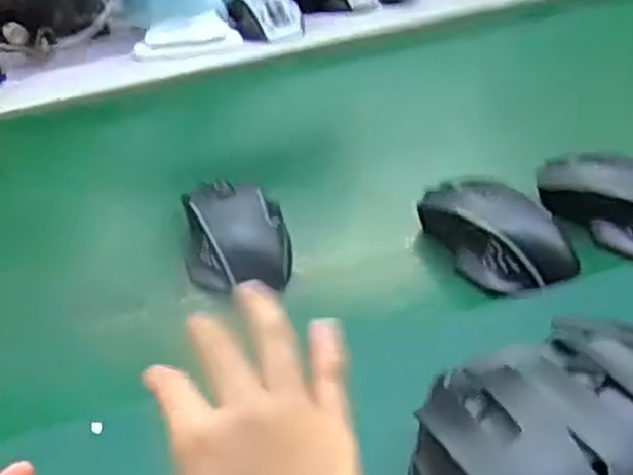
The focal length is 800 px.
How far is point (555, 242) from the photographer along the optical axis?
0.54 metres

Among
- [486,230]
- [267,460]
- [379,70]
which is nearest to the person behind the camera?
[267,460]

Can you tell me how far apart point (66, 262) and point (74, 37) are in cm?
29.5

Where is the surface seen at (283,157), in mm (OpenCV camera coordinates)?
(-31, -74, 739)

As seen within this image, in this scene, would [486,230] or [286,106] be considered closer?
[486,230]

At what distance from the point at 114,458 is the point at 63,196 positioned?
0.35 m

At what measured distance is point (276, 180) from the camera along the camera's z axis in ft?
2.40

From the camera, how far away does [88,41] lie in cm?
85.8

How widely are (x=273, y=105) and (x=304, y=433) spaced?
0.50m

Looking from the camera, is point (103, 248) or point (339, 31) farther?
point (339, 31)

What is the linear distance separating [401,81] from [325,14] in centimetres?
16.5

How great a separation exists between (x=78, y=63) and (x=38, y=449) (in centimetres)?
50.5

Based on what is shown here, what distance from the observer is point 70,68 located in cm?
82.2

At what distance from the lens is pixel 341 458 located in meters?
0.32

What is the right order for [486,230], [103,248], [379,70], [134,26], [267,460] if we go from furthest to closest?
[134,26] → [379,70] → [103,248] → [486,230] → [267,460]

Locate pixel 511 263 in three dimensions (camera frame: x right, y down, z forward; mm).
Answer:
(126, 17, 536)

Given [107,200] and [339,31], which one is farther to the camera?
[339,31]

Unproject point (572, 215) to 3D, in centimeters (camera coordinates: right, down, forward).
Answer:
(18.1, -1.5, 59.0)

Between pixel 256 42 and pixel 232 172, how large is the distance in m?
0.17

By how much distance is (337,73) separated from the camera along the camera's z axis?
78.3 cm

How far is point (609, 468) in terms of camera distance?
337 millimetres

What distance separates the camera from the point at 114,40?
870 mm

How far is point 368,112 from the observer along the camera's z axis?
75.0 centimetres
